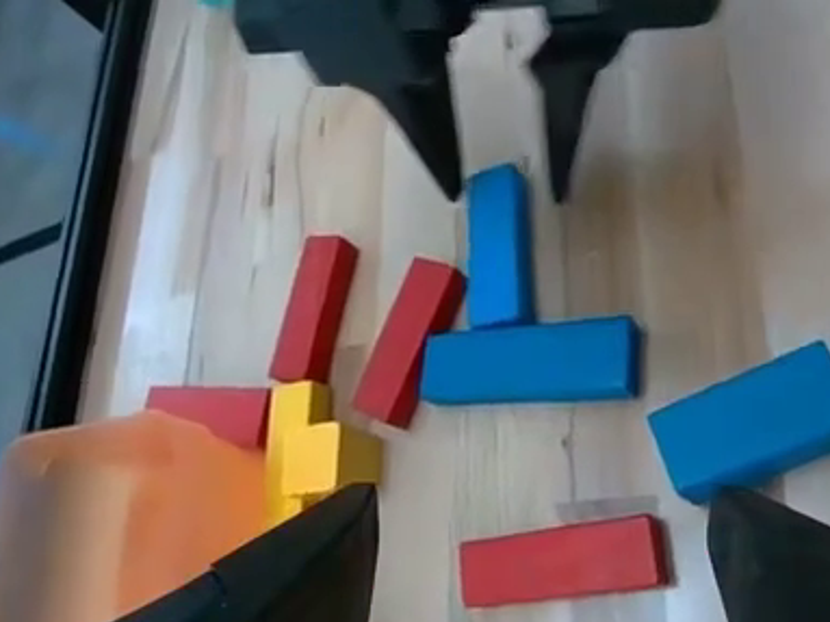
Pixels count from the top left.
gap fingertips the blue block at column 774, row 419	13.5 centimeters
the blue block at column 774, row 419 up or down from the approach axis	down
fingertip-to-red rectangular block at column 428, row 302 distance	21.5 centimeters
